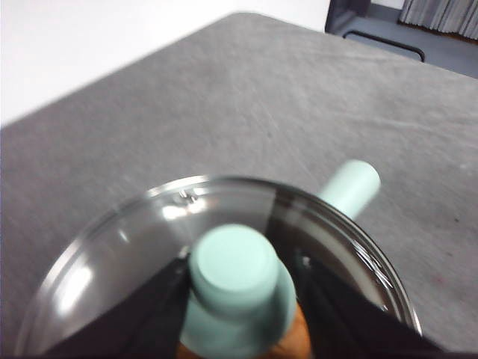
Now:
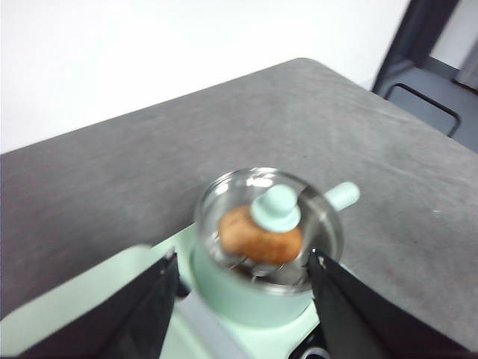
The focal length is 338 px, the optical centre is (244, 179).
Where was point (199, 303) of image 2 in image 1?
out of view
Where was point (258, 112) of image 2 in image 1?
[190, 89]
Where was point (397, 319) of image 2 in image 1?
on the gripper
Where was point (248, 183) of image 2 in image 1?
[168, 215]
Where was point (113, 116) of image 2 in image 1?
out of view
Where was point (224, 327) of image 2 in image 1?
out of view
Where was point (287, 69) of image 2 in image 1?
[219, 29]
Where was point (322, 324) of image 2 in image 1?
on the gripper
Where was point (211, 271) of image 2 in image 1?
out of view
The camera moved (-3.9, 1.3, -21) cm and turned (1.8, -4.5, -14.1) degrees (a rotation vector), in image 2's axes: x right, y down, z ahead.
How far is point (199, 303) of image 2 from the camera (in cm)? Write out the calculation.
Match in image 1: out of view, so can't triangulate
Depth ≈ 30.2 cm
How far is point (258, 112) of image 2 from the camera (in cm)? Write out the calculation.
Match in image 1: (190, 89)
Lens distortion: small
With the camera's turn undone = (190, 89) rotated by (-1.8, 4.5, 14.1) degrees = (239, 94)
Parallax in x = 239 - 258 = -19 px
Pixels from centre = 239 - 244 = -5 px
Depth = (focal length × move right - pixels from centre × move ahead) / parallax = (338 × (-3.9) - (-5) × (-21)) / (-19) = (-1318.2 - 105) / (-19) = -1423.2 / (-19) = 74.9 cm
